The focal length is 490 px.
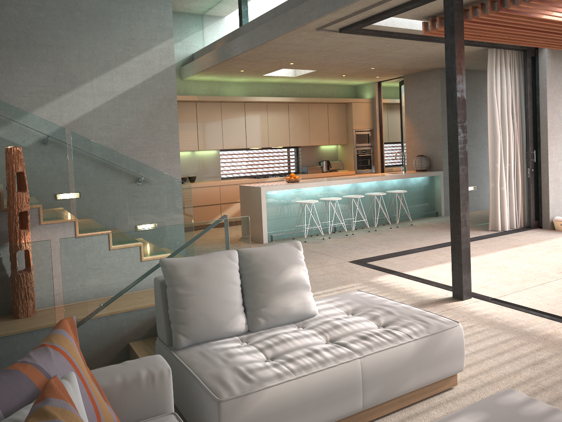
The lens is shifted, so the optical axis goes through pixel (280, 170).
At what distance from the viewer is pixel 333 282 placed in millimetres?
5290

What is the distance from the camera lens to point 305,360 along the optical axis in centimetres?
245

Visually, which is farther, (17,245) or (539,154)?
(539,154)

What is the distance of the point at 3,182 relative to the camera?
186 inches

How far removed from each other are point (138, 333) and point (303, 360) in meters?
1.38

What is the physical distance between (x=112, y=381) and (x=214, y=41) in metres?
7.64

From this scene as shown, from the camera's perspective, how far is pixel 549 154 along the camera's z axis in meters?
7.84

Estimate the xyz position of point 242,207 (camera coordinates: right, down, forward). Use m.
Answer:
(-0.66, 0.64, 8.28)

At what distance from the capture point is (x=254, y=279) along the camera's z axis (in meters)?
2.97

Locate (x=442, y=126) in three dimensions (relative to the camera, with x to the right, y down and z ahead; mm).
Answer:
(3209, -867, 9663)

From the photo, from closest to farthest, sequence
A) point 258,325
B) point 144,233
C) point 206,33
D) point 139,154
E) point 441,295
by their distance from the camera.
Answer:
point 258,325 < point 144,233 < point 441,295 < point 139,154 < point 206,33

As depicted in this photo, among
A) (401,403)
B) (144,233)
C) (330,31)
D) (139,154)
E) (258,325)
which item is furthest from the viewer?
(139,154)

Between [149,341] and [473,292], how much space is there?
3107 mm

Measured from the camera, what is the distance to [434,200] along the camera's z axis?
982cm

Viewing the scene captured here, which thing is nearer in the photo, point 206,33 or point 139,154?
point 139,154

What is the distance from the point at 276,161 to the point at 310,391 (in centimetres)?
877

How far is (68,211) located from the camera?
16.5ft

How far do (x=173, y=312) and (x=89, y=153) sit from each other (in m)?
2.98

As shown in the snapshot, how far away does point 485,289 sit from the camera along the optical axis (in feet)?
16.0

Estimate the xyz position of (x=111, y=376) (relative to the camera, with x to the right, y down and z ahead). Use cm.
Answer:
(-70, 84, 199)

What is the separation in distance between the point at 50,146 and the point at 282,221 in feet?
13.3

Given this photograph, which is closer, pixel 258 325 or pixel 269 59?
pixel 258 325

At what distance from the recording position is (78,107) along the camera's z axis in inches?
248
